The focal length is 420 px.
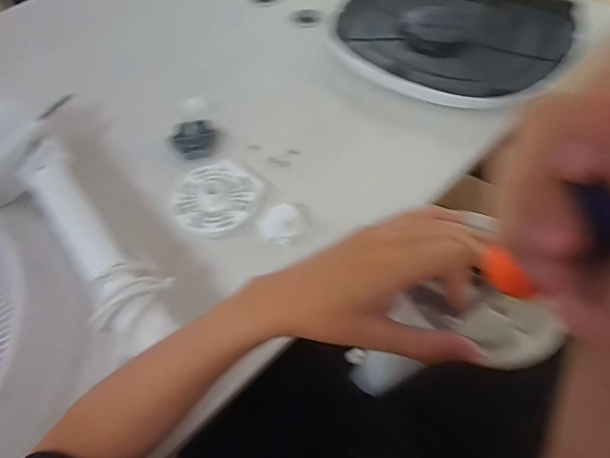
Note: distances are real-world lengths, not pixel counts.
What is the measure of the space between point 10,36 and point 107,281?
2.956 feet

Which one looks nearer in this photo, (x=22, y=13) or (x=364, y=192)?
(x=364, y=192)

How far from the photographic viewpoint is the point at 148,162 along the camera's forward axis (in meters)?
0.763

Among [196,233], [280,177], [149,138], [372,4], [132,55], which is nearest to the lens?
[196,233]

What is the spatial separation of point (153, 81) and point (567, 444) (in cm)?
73.5

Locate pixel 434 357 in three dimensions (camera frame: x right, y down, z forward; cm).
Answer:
(7.6, 7.8, 27.6)

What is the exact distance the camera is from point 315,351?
625 mm

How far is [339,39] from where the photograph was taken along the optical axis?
74.9 centimetres

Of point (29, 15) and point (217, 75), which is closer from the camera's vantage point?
point (217, 75)

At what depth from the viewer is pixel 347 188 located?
0.614 metres

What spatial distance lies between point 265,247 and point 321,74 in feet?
1.242

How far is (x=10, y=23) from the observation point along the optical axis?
36.76 inches

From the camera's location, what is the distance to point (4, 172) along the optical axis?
1.671ft

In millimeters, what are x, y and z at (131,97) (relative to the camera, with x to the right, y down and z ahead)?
(-312, -236, 697)

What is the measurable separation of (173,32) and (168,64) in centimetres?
9.4

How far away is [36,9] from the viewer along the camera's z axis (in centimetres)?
94.5

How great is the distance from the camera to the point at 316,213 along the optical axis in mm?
571

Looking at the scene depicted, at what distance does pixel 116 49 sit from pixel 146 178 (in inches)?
9.28

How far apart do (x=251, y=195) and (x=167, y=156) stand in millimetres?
299

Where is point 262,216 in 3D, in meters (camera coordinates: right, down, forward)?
(-0.059, -0.018, 0.549)

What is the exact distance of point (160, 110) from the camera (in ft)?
2.461

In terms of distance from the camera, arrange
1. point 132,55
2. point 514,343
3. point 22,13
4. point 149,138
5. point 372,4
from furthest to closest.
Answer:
point 22,13 → point 372,4 → point 149,138 → point 132,55 → point 514,343

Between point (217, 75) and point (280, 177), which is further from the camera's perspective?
point (217, 75)
